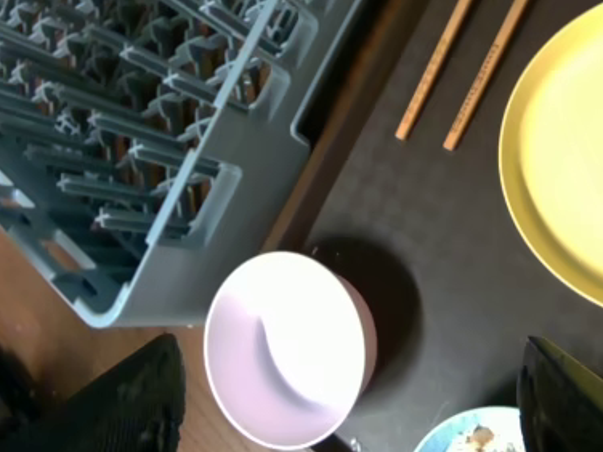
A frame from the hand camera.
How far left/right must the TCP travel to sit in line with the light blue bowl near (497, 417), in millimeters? Lining my fingers up with the light blue bowl near (497, 417) takes a sideways move of 82mm right.
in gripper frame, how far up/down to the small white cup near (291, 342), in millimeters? The gripper's vertical error to the small white cup near (291, 342), expressed in its own frame, is 180mm down.
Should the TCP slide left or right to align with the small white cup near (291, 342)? With the gripper as reference, the small white cup near (291, 342) sits to the left.
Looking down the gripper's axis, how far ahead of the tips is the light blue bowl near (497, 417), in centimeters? Along where the gripper points, the separation between its tips and the light blue bowl near (497, 417) is 13.3cm.
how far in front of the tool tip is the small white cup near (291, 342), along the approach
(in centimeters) Projected onto the approach axis, the distance from the fingertips to the small white cup near (291, 342) comes to 21.8cm.
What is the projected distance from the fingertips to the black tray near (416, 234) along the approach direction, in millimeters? In the gripper's forward direction, the gap from the tips to the black tray near (416, 234) measures 228mm.
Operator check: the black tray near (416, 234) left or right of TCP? Measured against the claw, the black tray near (416, 234) lies right.
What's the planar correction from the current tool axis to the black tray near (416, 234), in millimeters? The in-plane displacement from the gripper axis to the black tray near (416, 234) amounts to 45mm right and 98mm down.
